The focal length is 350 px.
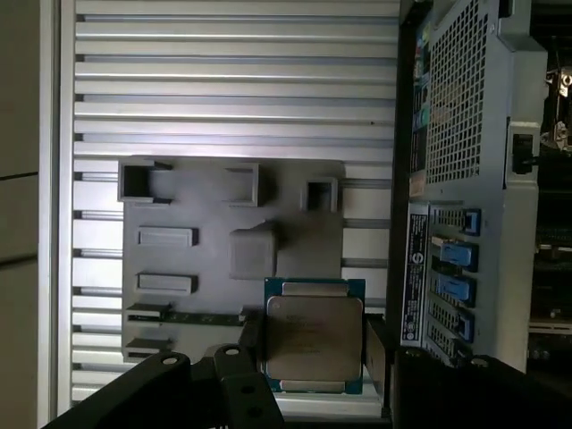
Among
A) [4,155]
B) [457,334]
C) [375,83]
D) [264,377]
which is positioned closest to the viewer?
[264,377]

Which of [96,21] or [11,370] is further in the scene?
[11,370]

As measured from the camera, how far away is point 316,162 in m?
0.345

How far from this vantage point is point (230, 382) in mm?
92

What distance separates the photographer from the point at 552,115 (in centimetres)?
31.6

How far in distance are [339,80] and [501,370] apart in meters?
0.303

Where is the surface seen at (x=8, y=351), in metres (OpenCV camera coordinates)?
(-0.999, 0.477, 1.256)

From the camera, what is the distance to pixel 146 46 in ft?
1.155

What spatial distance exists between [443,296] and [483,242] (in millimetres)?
108

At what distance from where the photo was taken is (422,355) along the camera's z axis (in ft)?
0.354

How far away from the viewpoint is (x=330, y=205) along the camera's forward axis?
1.100 feet

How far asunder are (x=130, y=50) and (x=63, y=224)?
0.625 ft

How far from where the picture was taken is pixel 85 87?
14.03 inches

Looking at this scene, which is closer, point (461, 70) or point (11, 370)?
point (461, 70)

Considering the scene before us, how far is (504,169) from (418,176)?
12.6cm

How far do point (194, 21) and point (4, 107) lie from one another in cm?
122.8

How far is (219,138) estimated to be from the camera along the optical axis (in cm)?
35.2

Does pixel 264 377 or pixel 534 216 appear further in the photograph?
pixel 534 216

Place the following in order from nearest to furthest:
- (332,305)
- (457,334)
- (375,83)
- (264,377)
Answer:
(264,377) → (332,305) → (457,334) → (375,83)

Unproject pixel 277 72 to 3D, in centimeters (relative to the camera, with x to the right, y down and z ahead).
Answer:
(-0.9, -14.4, 34.7)

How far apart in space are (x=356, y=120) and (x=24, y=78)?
1.339m

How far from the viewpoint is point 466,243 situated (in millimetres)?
208

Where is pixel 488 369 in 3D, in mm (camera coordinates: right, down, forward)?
(58, 43, 101)
